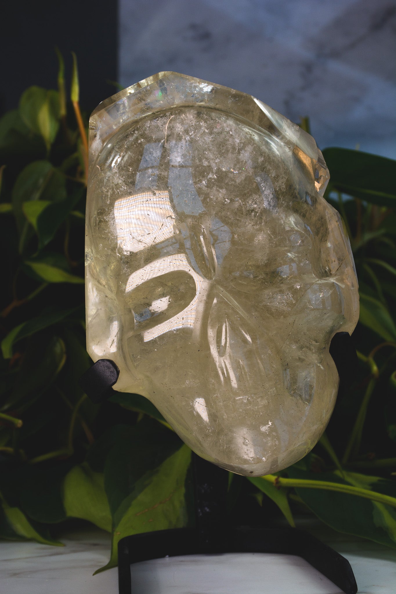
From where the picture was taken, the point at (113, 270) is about thirty centimetres away.
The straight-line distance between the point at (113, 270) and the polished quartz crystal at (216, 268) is four centimetres.
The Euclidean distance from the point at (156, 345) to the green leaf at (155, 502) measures ten centimetres.
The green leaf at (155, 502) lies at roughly thirty-five centimetres from the camera.
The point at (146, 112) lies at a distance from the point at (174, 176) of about three centimetres.
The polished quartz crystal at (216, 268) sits thirty centimetres from the camera.
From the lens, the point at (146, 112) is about thirty-one centimetres away.
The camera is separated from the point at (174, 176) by thirty centimetres.
